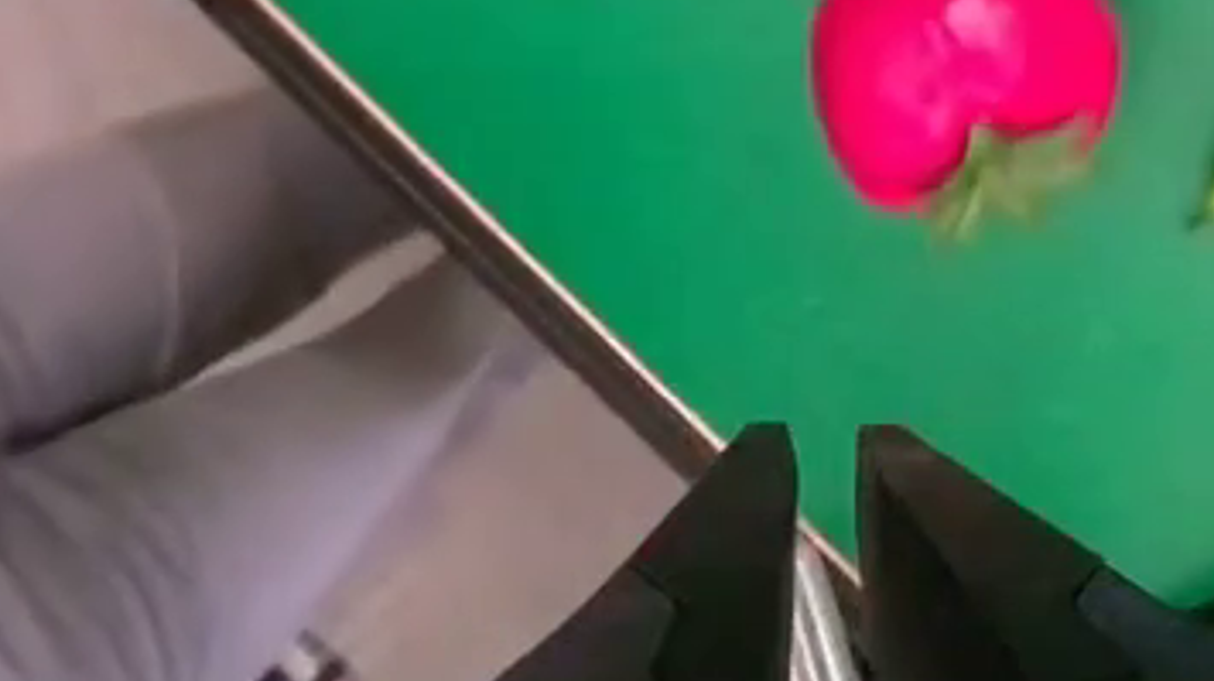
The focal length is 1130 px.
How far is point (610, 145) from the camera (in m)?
0.350
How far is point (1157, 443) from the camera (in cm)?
32.2
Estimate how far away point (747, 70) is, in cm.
32.0
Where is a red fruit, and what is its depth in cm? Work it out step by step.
Location: (962, 22)
Edges: (820, 116), (1112, 19)
Span in the image = sqrt((1112 - 820)^2 + (116 - 19)^2) = 308 px
Actual span ≈ 6.5 cm
Distance = focal length * actual span / span in the image = 1130 * 6.5 / 308 = 23.8 cm
